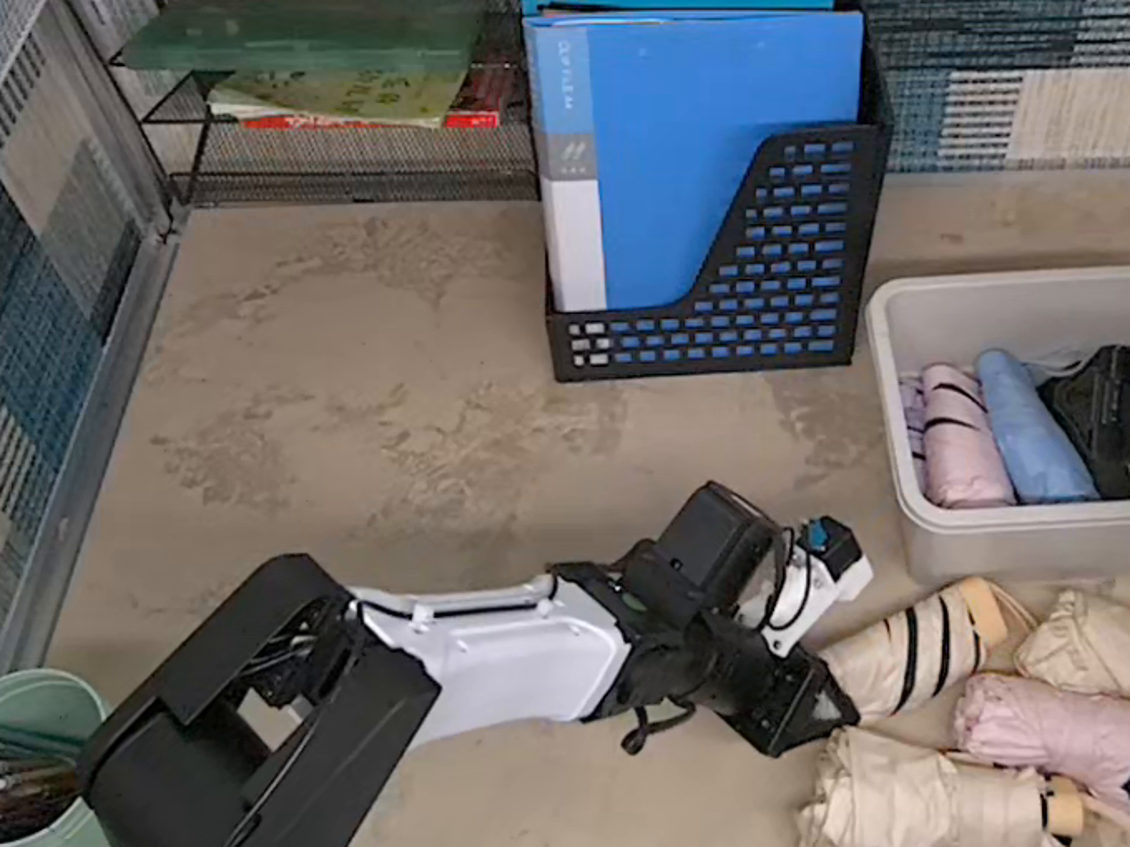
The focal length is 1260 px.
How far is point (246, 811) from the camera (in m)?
0.475
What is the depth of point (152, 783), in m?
0.483
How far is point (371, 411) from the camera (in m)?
1.075
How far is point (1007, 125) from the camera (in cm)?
123.4
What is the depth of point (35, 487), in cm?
105.6
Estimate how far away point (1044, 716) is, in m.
0.840
